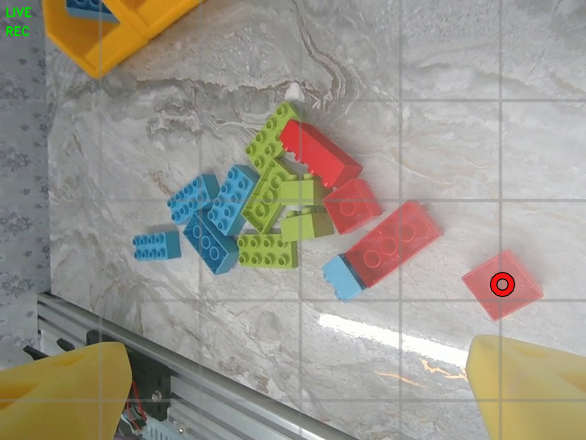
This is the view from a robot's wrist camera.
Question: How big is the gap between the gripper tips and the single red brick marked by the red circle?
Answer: 172 millimetres

